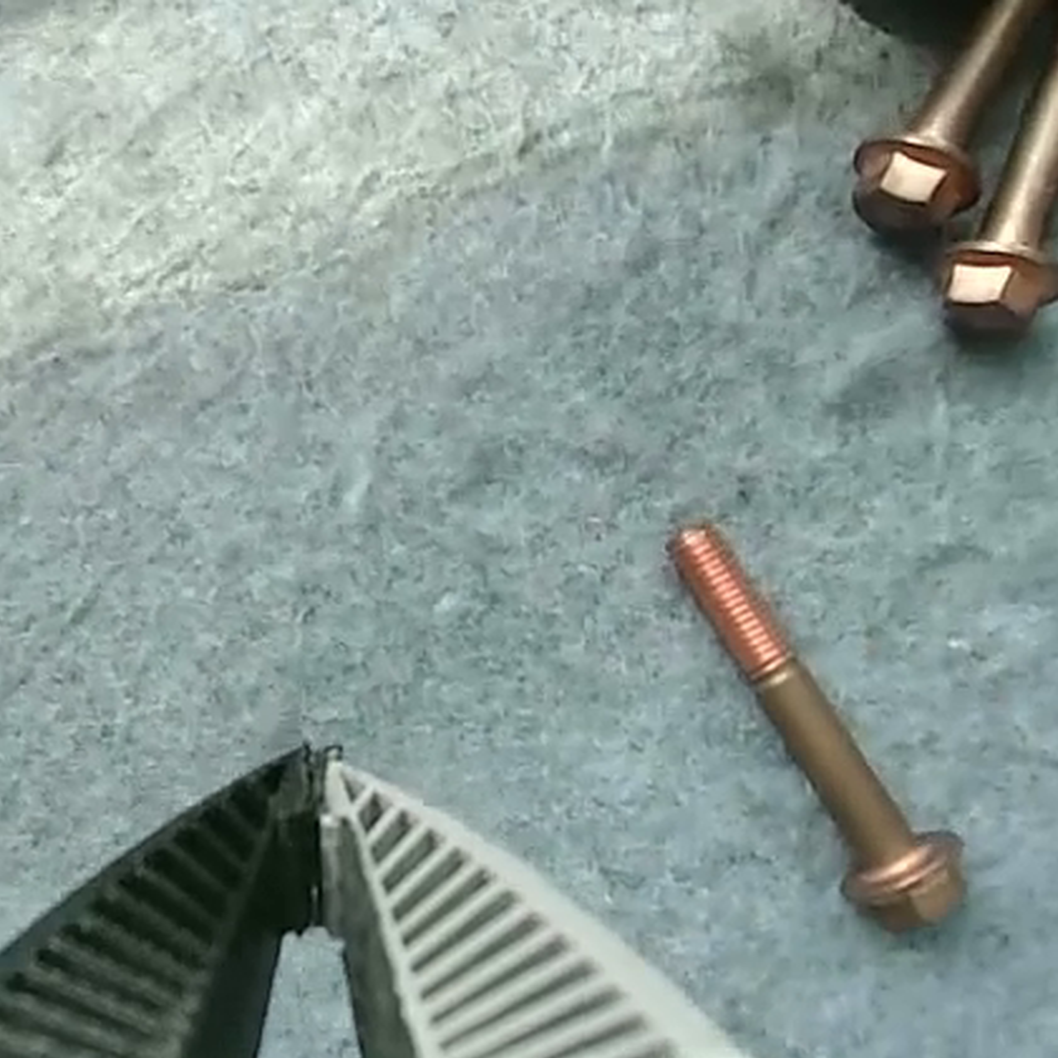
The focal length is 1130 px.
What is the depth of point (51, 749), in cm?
21.5
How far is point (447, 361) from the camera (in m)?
0.202
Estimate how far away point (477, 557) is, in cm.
20.3
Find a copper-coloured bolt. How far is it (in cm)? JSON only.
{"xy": [905, 880], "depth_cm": 18.1}
